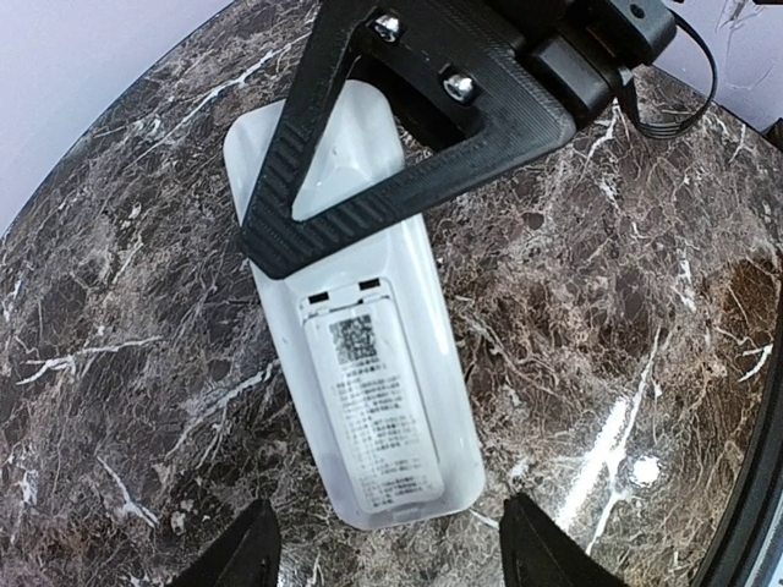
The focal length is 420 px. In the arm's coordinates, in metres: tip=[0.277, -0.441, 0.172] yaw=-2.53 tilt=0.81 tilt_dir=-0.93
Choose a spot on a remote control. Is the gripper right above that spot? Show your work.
Remote control: pixel (367, 404)
Where the gripper would land: (393, 508)
Offset right in the image ≈ -0.005 m
Offset up in the image ≈ 0.029 m
Image right, in the arm's axes = (cos(yaw), sin(yaw)) = (cos(-2.53), sin(-2.53)) = (-0.819, -0.574)
Image up, in the arm's axes = (-sin(yaw), cos(yaw)) = (0.574, -0.819)
Move = offset right * image right + offset up * image up = -0.005 * (-0.819, -0.574) + 0.029 * (0.574, -0.819) = (0.021, -0.021) m
Target = tip + move = (0.277, -0.441) + (0.021, -0.021) = (0.298, -0.462) m
Distance to move = sqrt(0.021^2 + (-0.021)^2) = 0.030 m
Lined up (within 0.02 m)? 0.030 >= 0.02, so no
